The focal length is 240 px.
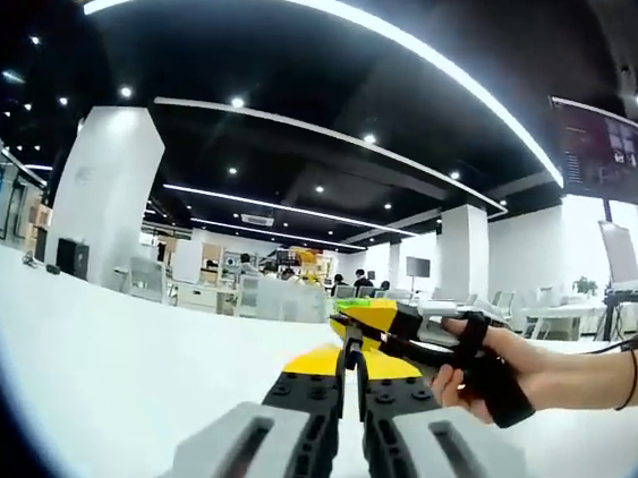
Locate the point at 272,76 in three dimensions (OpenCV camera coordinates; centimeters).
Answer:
(-57.8, -181.4, 220.9)

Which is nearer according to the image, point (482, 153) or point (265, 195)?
point (482, 153)

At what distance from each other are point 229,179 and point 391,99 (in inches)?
140.60

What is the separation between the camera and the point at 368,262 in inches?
219.20

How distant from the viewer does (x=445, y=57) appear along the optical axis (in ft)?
3.896

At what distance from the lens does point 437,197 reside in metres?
4.183

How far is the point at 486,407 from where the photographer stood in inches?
4.48

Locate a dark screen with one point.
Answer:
(605, 151)

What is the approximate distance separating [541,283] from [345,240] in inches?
181.31

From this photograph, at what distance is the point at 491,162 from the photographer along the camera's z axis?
2.848 meters

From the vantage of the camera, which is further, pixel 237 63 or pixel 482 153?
pixel 482 153

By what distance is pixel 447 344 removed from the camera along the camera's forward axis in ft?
0.497

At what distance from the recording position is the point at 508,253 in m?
3.998

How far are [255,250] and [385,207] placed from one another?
128.36 inches

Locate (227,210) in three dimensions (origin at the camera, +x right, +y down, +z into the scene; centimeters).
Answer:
(-219.8, -67.1, 538.1)

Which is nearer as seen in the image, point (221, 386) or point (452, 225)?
point (221, 386)

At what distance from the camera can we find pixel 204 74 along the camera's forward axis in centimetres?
211.9

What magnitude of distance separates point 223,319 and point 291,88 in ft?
8.478
